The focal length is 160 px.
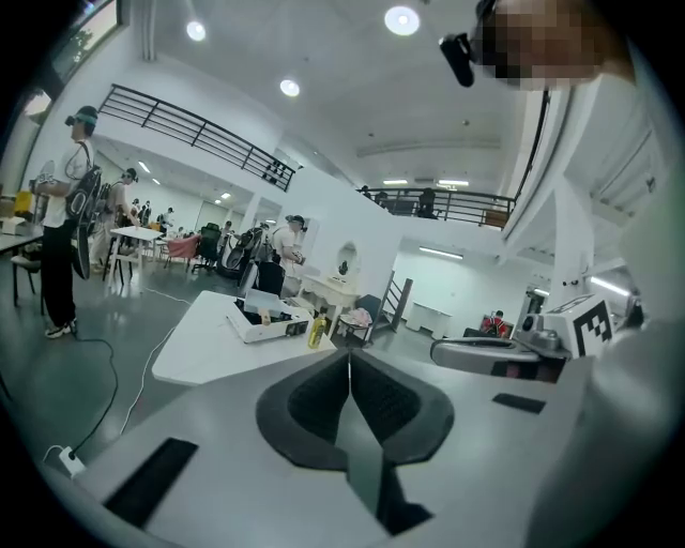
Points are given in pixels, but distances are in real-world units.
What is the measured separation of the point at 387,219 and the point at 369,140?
468.2 cm

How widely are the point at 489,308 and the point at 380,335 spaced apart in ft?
10.263

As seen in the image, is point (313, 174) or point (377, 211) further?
point (313, 174)

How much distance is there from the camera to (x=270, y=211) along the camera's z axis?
193.16 inches

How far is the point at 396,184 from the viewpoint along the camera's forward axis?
6.754 metres

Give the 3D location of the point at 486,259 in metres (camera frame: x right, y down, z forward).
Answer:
(3.896, -0.343, 3.640)

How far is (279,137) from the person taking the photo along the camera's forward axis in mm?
3999

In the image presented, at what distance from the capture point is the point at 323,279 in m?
2.819

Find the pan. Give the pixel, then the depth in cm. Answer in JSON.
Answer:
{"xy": [263, 300], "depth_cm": 74.9}

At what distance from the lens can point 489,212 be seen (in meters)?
2.984

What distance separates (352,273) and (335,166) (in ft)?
17.849

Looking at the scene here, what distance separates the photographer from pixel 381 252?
2571mm

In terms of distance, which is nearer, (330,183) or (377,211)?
(377,211)

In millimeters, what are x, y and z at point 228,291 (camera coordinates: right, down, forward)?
(-2222, 375, 2665)

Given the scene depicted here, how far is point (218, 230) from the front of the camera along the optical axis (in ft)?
10.808

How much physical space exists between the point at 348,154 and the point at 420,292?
6.087 m

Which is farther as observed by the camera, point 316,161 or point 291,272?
point 316,161

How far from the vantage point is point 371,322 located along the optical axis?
2291mm

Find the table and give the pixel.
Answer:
(197, 347)
